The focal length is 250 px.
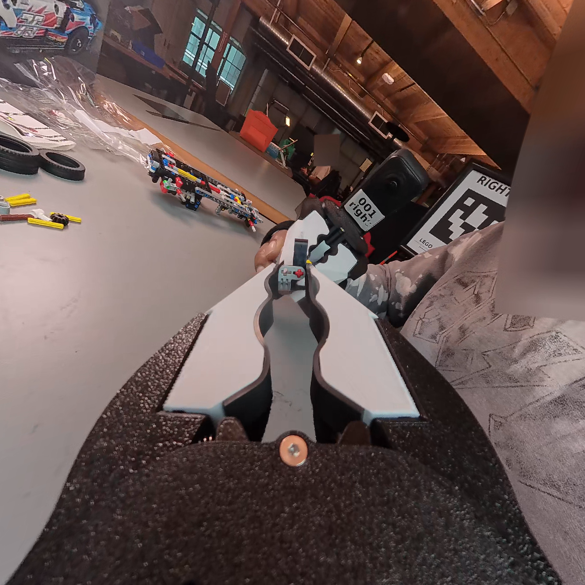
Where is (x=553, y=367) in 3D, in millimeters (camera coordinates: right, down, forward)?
(214, 62, 201)

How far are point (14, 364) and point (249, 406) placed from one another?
16.5 cm

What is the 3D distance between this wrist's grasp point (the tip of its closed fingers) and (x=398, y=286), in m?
0.345

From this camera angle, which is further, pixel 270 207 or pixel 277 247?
pixel 270 207

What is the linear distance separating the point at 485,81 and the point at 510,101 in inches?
17.39

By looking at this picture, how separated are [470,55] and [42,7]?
171.19 inches

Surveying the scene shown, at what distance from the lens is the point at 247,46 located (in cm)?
484.2

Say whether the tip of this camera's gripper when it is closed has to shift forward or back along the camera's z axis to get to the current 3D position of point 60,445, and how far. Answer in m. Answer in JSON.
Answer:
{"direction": "back", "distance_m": 0.025}

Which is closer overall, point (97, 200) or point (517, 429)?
point (517, 429)

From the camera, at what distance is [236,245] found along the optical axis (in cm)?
43.6

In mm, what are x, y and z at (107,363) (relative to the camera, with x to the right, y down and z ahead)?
(-129, 50, 170)

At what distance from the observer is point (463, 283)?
0.324m

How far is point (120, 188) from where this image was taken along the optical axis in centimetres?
35.8

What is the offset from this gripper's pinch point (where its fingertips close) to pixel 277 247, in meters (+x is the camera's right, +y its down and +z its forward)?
(-0.013, -0.023, 0.054)

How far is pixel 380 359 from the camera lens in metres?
0.077

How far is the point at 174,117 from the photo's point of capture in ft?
2.820

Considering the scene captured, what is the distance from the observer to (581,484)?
0.524ft

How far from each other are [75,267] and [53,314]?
0.058m

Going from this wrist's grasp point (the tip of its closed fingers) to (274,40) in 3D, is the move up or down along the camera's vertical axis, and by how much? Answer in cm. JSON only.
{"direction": "up", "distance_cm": 506.1}

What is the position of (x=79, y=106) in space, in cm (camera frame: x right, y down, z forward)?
(-36.0, -31.4, 41.4)

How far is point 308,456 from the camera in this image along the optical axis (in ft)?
0.167

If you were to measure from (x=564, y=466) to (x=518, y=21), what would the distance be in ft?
15.656

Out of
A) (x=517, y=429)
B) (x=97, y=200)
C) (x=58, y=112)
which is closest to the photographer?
(x=517, y=429)

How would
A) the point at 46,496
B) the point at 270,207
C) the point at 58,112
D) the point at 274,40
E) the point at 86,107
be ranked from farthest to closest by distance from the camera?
the point at 274,40, the point at 270,207, the point at 86,107, the point at 58,112, the point at 46,496

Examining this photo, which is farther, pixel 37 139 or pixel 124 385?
pixel 37 139

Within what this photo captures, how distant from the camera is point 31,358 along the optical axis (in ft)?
0.489

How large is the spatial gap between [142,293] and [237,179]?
1.821ft
